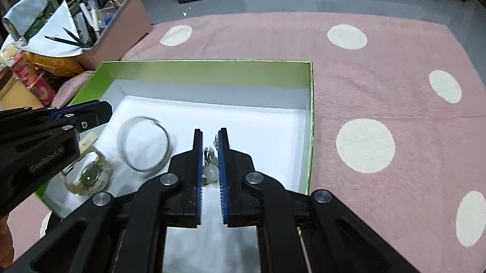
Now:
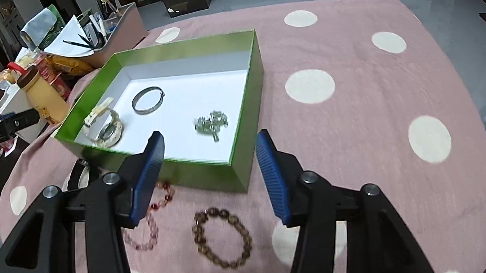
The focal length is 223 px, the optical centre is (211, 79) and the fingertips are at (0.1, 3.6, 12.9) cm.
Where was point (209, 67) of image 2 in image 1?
[236, 99]
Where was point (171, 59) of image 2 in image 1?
[183, 81]
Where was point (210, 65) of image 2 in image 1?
[237, 96]
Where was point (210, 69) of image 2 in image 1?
[239, 101]
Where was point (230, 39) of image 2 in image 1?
[271, 70]
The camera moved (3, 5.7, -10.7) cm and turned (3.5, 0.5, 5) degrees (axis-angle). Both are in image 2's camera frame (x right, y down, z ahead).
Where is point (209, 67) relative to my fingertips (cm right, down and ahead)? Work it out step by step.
Match in image 1: (236, 99)
Lens distortion: small
With the camera's turn undone = (236, 99) rotated by (-3.5, -0.5, -5) degrees = (236, 111)
Parallax in y = 111 − 67 = 44 px
Pixels from centre = 111 − 79 = 32 px
Depth = (focal length × move down − pixels from centre × move ahead) ÷ parallax = (223 × 5.7 − 32 × (-10.7)) ÷ 44 = (1271.1 − (-342.4)) ÷ 44 = 1613.5 ÷ 44 = 36.7 cm
Right of the camera ≈ -0.3 cm
Down from the camera ≈ -1.8 cm
From the fingertips = (right, down, depth) − fingertips = (-0.3, -1.8, 36.7) − (0.1, 3.6, 12.9) = (-0.4, -5.4, 23.8) cm
Would closing now pinch that exact spot? no
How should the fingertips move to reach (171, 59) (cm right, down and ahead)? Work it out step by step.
Match in image 1: (183, 81)
Lens distortion: small
With the camera's turn undone = (183, 81) rotated by (-3.5, -0.5, -5) degrees = (182, 97)
Parallax in y = 97 − 59 = 38 px
Pixels from centre = 97 − 79 = 18 px
Depth = (focal length × move down − pixels from centre × move ahead) ÷ parallax = (223 × 5.7 − 18 × (-10.7)) ÷ 38 = (1271.1 − (-192.6)) ÷ 38 = 1463.7 ÷ 38 = 38.5 cm
Right of the camera ≈ -7.0 cm
Down from the camera ≈ -3.3 cm
From the fingertips = (right, down, depth) − fingertips = (-7.0, -3.3, 38.5) − (0.1, 3.6, 12.9) = (-7.1, -6.9, 25.6) cm
Would closing now pinch that exact spot? no
